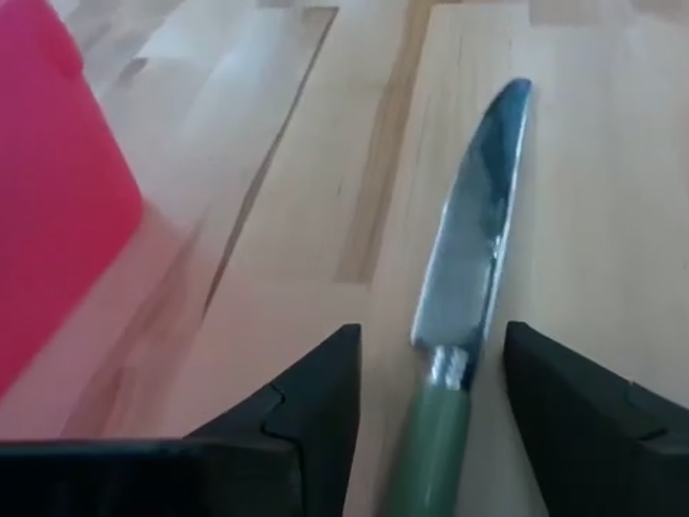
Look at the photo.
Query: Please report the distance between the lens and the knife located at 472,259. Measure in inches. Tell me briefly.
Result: 4.3 inches, roughly.
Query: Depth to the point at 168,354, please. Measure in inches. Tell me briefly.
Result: Looks like 5.2 inches.
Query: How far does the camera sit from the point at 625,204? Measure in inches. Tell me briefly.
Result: About 4.8 inches from the camera.
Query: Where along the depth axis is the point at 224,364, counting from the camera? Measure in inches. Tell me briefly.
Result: Approximately 5.0 inches.
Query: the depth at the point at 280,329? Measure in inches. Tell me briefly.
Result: 5.2 inches from the camera.
